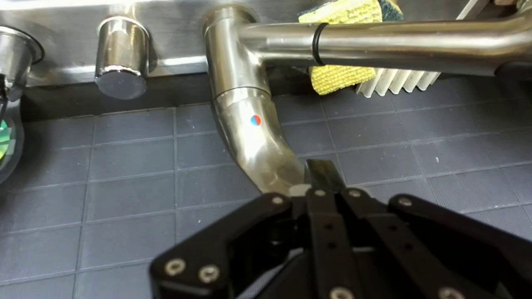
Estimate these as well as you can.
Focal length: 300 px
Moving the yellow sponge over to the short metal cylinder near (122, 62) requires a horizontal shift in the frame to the left.
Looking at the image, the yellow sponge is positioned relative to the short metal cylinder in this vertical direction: up.
